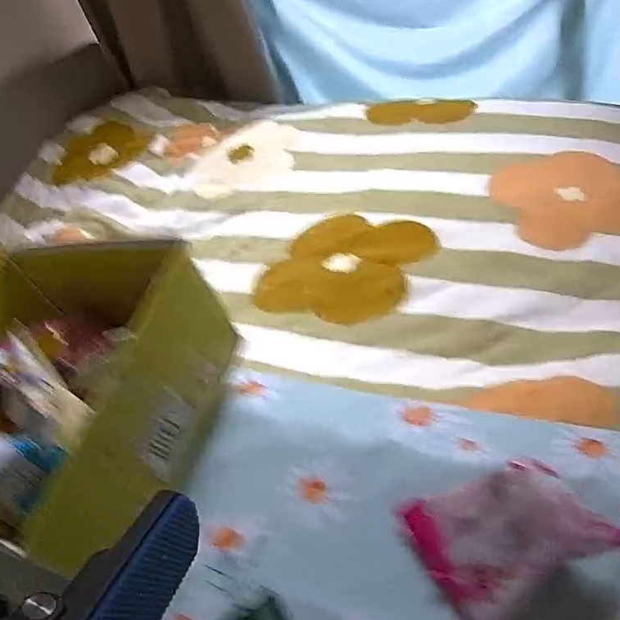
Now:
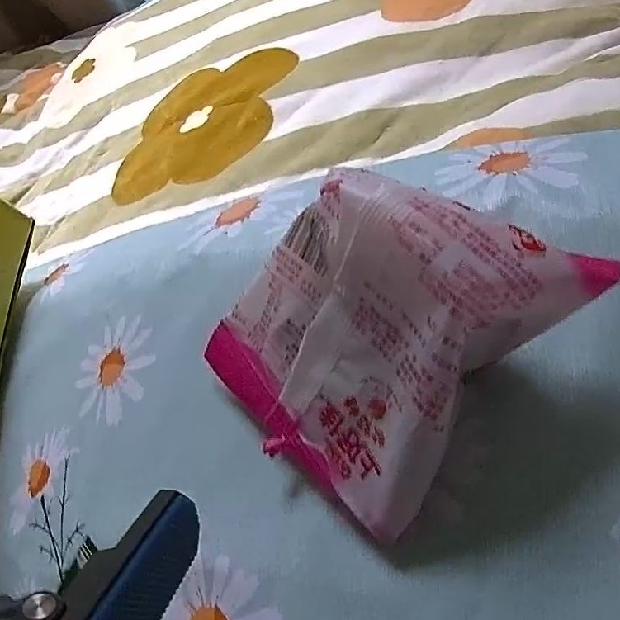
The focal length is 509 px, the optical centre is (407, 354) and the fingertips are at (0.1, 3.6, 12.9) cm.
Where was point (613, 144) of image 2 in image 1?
out of view
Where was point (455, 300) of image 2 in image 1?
[562, 541]
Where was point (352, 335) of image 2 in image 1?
[504, 538]
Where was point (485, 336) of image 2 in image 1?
[566, 556]
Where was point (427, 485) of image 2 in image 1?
[517, 615]
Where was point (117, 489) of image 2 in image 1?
[304, 570]
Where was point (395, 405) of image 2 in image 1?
[517, 576]
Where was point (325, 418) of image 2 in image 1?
[473, 571]
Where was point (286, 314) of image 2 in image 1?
[467, 514]
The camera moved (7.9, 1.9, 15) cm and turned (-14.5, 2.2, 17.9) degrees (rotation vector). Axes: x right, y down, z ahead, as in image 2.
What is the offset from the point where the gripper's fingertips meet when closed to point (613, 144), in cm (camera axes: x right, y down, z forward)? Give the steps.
Same point in image 1: out of view, so can't triangulate
Depth by eye ≈ 18.8 cm
Right of the camera ≈ 8.7 cm
Down from the camera ≈ -8.8 cm
Offset = (right, down, depth) − fingertips = (8.7, -8.8, 18.8) − (0.1, 3.6, 12.9) = (8.6, -12.4, 5.9) cm
Would closing now pinch that exact spot? no
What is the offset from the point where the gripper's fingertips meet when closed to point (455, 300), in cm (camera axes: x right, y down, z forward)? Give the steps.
Same point in image 1: (562, 541)
Lens distortion: too large to triangulate
Depth by eye ≈ 11.7 cm
Right of the camera = (x − centre x) × depth / focal length = (455 − 407) × 11.7 / 509 = 1.1 cm
Down from the camera = (y − centre y) × depth / focal length = (300 − 354) × 11.7 / 509 = -1.2 cm
Offset = (right, down, depth) − fingertips = (1.1, -1.2, 11.7) − (0.1, 3.6, 12.9) = (1.0, -4.8, -1.2) cm
Would closing now pinch that exact spot? no
